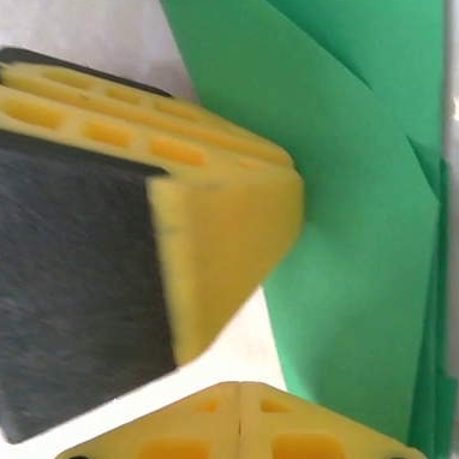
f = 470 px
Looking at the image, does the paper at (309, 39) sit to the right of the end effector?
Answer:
yes
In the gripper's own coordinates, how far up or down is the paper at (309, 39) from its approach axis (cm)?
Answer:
up by 6.5 centimeters
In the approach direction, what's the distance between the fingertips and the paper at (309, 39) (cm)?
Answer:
3.7 centimeters
